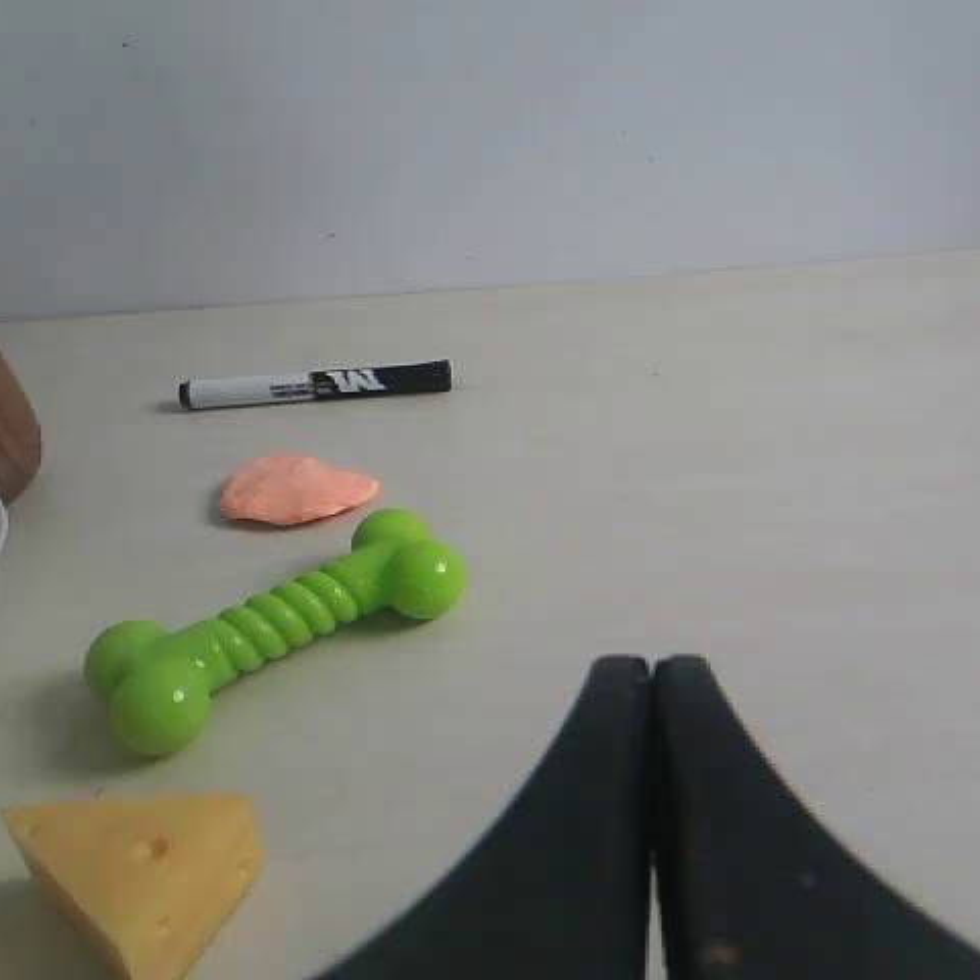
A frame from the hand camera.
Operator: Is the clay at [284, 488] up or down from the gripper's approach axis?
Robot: down
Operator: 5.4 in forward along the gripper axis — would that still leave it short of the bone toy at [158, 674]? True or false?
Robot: true
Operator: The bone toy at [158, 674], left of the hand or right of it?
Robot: left
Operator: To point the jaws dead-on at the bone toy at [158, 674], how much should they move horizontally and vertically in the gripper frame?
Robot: 6.5 in to the left, 4.7 in down
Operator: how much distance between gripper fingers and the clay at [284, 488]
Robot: roughly 15.3 in
